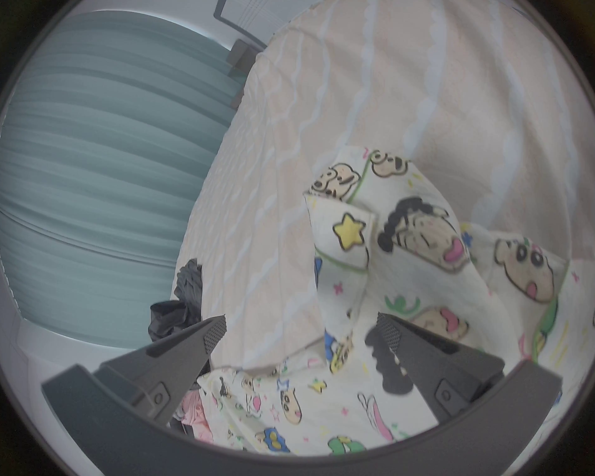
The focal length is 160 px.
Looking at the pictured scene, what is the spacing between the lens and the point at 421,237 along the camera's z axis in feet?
0.27

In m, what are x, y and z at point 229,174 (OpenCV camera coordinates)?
(-0.208, -0.194, 0.455)

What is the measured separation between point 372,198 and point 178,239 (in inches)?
59.18

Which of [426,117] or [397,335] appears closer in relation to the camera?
[397,335]

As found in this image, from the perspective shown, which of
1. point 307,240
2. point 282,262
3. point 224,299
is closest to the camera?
point 307,240

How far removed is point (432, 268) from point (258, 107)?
47.5 centimetres

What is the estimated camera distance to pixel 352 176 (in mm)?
137

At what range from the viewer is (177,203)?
41.11 inches

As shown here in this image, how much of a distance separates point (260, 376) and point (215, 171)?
0.75 m

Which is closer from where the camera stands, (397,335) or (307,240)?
(397,335)

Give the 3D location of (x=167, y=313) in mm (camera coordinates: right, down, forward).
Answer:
(-353, 206, 343)

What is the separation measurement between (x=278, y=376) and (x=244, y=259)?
178mm

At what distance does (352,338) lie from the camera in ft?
0.32

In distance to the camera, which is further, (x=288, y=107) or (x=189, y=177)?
(x=189, y=177)

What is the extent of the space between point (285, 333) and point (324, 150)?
0.21 metres

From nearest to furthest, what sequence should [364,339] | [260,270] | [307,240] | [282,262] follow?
1. [364,339]
2. [307,240]
3. [282,262]
4. [260,270]

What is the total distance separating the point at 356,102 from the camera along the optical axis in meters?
0.14

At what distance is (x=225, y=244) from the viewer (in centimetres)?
34.1

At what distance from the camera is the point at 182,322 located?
1.186 feet

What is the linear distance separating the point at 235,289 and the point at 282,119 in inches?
12.11

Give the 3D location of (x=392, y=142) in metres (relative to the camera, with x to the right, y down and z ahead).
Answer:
(0.084, -0.084, 0.118)

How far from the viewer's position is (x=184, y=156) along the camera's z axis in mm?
913

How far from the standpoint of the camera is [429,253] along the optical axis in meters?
0.08
